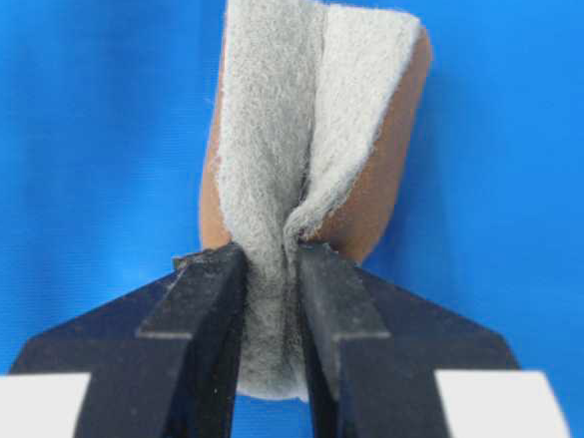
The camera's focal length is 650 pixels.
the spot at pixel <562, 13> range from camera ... 19 cm
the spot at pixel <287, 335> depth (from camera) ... 16 cm
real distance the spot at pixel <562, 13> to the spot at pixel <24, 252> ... 17 cm
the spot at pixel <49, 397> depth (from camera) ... 7 cm
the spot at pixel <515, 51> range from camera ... 18 cm
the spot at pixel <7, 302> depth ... 18 cm
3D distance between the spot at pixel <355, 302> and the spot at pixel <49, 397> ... 5 cm
